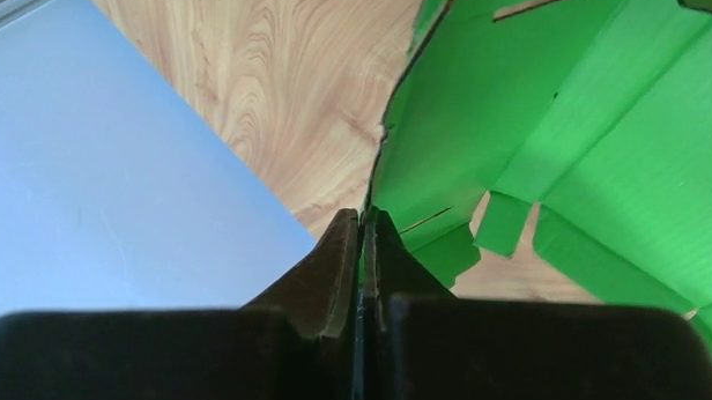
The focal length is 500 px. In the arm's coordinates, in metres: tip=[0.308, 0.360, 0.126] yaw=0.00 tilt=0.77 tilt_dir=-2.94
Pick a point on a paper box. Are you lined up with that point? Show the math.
Paper box: pixel (627, 95)
Spot straight below the gripper: (388, 180)
Offset right in the picture ≈ 0.039 m
Offset up in the picture ≈ 0.003 m
Picture right, in the arm's axes = (cos(yaw), sin(yaw)) = (cos(0.00), sin(0.00)) = (1.000, 0.000)
Picture up, in the arm's axes = (-sin(yaw), cos(yaw)) = (0.000, 1.000)
Move = offset right × picture right + offset up × picture up = 0.039 × (1.000, 0.000) + 0.003 × (0.000, 1.000) = (0.039, 0.003) m
New position = tip + move = (0.308, 0.360) + (0.039, 0.003) = (0.347, 0.363) m
Distance to move = √(0.039² + 0.003²) = 0.039 m
Lined up (within 0.02 m)? 0.039 ≥ 0.02, so no
